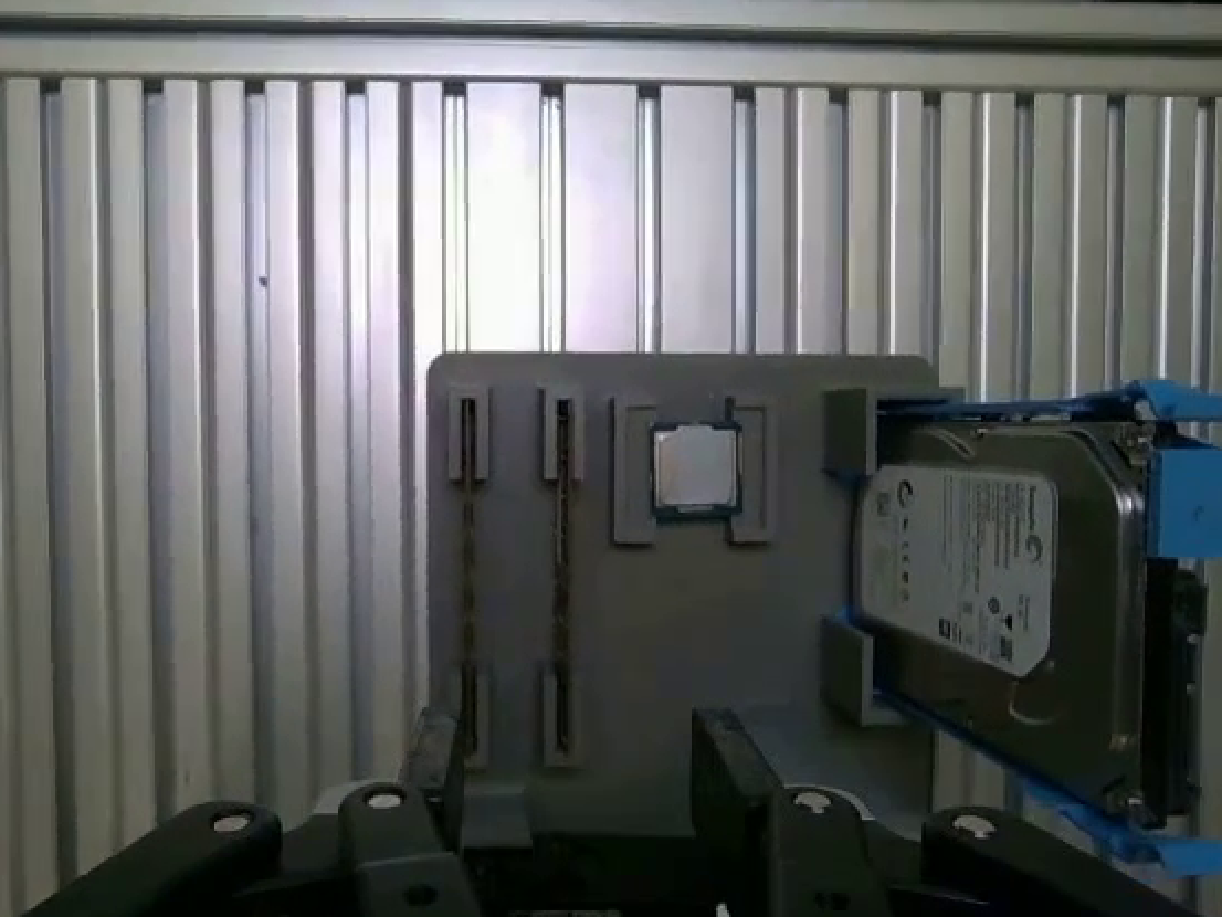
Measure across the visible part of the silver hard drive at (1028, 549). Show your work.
Physical size ~ 10.0 cm
Edges: (1028, 423), (1028, 774)
Size in the image = 774 - 423 = 351 px
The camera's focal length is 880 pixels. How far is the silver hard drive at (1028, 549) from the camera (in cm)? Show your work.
Distance = focal length * physical size / size in the image = 880 * 10.0 / 351 = 25.1 cm
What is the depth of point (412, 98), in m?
0.347
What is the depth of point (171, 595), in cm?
34.9
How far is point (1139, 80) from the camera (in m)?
0.362
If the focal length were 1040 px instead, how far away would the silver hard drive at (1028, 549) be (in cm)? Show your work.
Distance = focal length * physical size / size in the image = 1040 * 10.0 / 351 = 29.6 cm
